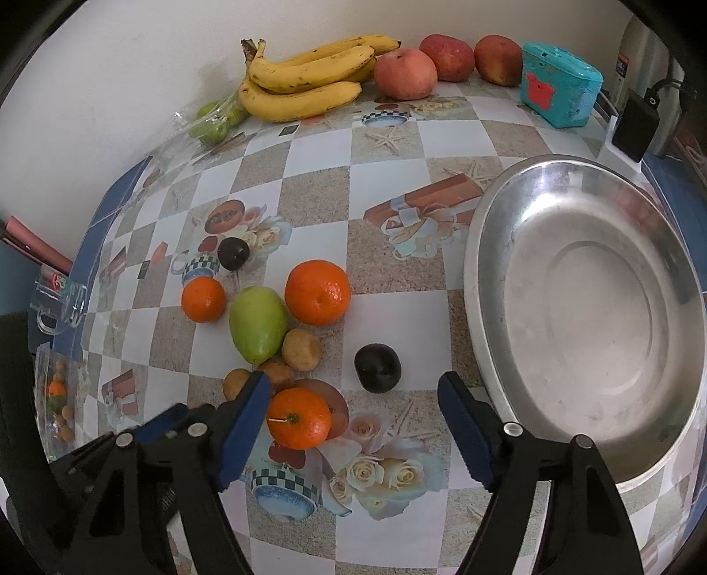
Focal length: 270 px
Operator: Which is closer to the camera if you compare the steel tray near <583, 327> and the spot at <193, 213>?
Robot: steel tray near <583, 327>
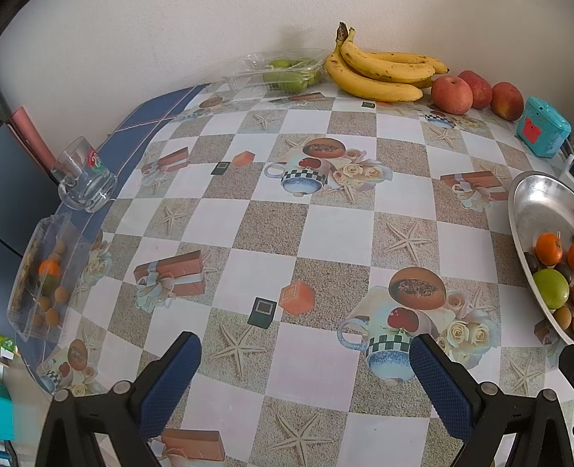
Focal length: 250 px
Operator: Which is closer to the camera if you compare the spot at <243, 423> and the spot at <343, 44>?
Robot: spot at <243, 423>
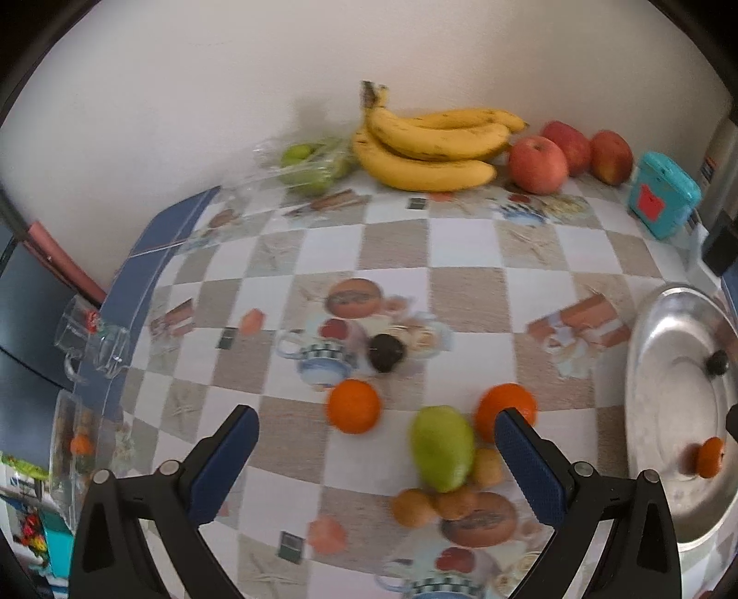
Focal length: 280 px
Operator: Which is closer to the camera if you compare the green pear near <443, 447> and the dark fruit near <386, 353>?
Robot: green pear
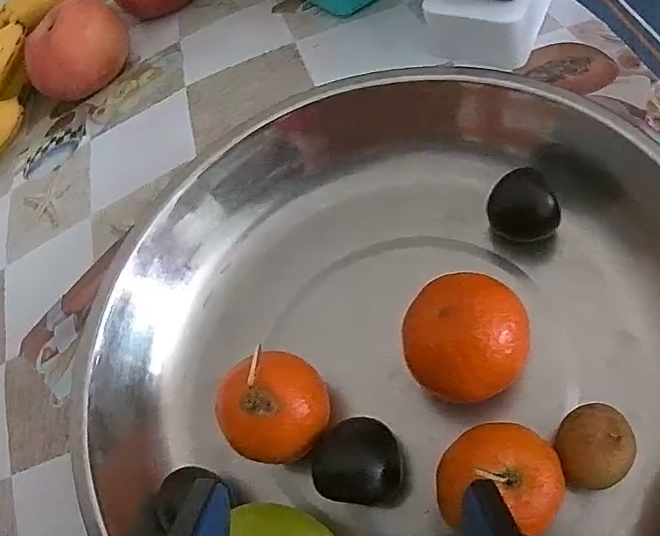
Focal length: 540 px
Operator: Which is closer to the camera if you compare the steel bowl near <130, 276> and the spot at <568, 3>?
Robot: steel bowl near <130, 276>
